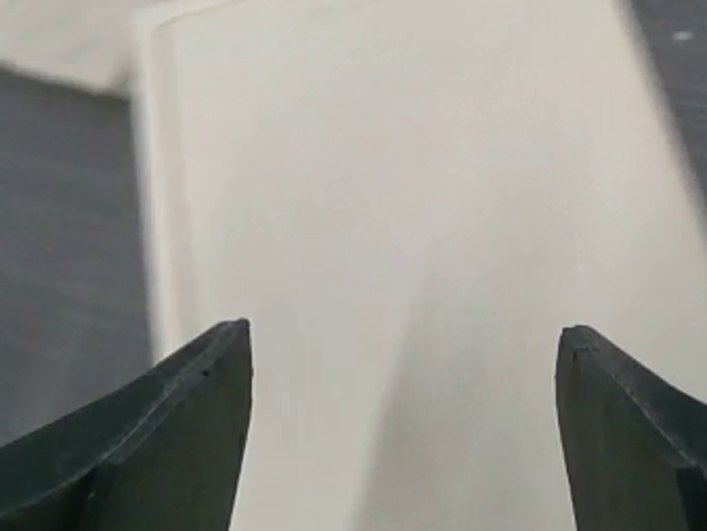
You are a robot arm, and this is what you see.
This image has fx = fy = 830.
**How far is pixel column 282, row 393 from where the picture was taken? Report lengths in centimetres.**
24.7 centimetres.

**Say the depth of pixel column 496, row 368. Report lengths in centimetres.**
23.5 centimetres.

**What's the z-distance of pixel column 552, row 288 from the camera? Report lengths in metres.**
0.238 metres.

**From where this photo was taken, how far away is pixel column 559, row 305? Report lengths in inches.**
9.3 inches.

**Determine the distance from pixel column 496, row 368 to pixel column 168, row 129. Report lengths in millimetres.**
140 millimetres.

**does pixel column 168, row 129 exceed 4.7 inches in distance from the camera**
Yes.

